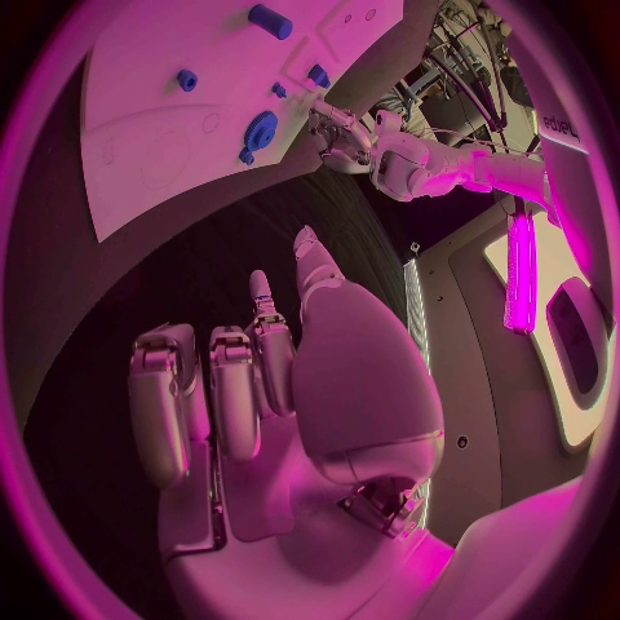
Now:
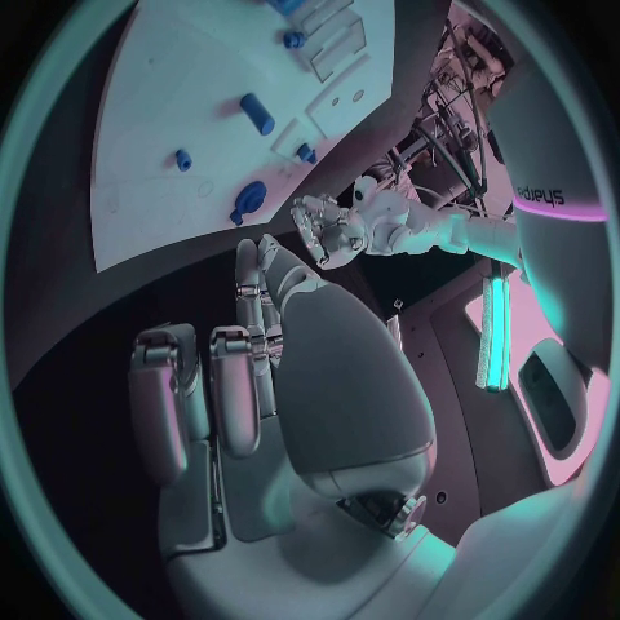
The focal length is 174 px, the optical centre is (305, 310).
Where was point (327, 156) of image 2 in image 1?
[340, 81]
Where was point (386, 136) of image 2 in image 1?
[397, 63]
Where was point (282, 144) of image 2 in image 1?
[292, 64]
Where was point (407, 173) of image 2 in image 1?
[418, 107]
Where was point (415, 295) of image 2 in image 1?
[433, 237]
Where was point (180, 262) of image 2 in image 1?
[189, 218]
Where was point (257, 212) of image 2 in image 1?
[269, 148]
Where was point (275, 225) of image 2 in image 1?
[288, 166]
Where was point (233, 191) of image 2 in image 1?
[241, 124]
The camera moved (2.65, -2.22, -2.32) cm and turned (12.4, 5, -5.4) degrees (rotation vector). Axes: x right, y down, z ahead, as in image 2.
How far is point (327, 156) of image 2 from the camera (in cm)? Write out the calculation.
In image 1: (340, 81)
Lens distortion: too large to triangulate
Depth ~ 34.1 cm
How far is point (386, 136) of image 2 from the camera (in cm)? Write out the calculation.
In image 1: (397, 63)
Lens distortion: too large to triangulate
Depth ~ 40.1 cm
